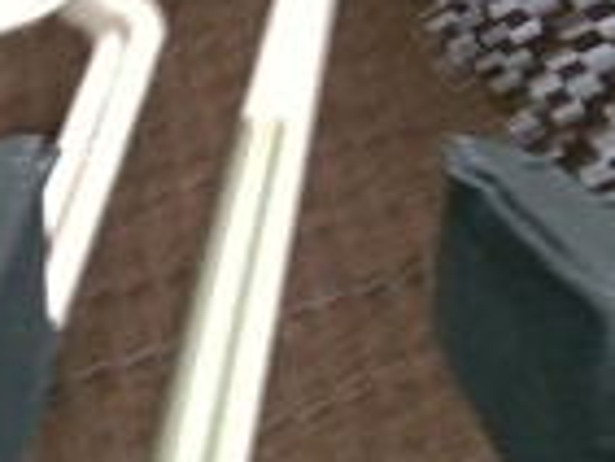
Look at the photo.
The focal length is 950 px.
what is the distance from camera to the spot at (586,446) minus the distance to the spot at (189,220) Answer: -20.4 centimetres
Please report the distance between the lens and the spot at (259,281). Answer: 27.5 centimetres
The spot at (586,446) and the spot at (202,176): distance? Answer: 22.2 centimetres
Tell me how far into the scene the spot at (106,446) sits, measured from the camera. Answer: 24.3 centimetres
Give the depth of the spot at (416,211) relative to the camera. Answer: 29.8 centimetres
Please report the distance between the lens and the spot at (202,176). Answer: 29.4 centimetres
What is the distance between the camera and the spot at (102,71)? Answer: 28.4 centimetres
